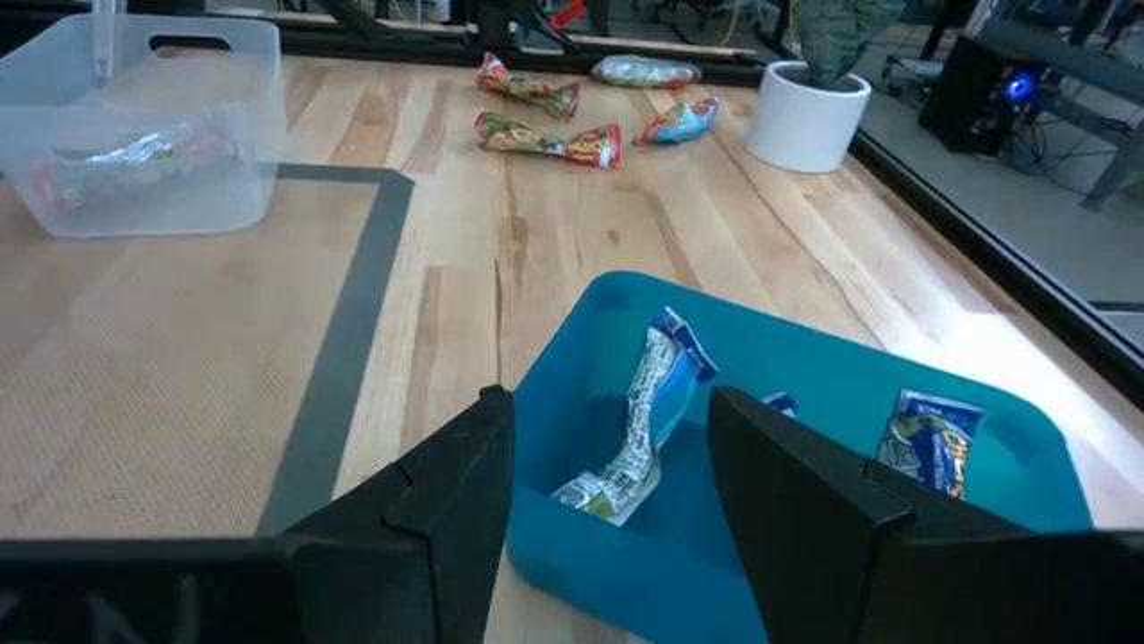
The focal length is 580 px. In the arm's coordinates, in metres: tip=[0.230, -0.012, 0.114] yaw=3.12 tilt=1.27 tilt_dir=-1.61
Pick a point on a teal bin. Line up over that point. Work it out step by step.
Teal bin: at (649, 573)
Going straight down, the gripper lands: below the image
Offset right in the image: about 0.019 m
Offset up in the image: about 0.016 m
Image right, in the arm's axes = (cos(yaw), sin(yaw)) = (cos(3.12), sin(3.12)) = (-1.000, 0.022)
Image up, in the arm's axes = (-sin(yaw), cos(yaw)) = (-0.022, -1.000)
Move = offset right * image right + offset up * image up = 0.019 * (-1.000, 0.022) + 0.016 * (-0.022, -1.000) = (-0.019, -0.016) m
New position = tip + move = (0.230, -0.012) + (-0.019, -0.016) = (0.211, -0.028) m
Length of the move = sqrt((-0.019)^2 + (-0.016)^2) = 0.025 m
Lined up before moving (within 0.02 m)? 0.025 >= 0.02, so no
